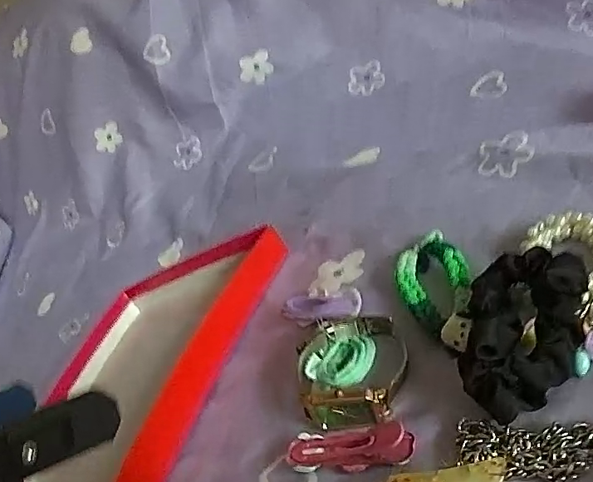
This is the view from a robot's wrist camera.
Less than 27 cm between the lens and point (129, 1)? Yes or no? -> no
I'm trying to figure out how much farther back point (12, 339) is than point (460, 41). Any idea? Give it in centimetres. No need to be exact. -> 16 cm
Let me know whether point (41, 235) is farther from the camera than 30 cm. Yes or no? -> yes
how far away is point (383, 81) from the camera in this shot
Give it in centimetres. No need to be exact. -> 54 cm
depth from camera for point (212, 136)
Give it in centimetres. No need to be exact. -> 65 cm
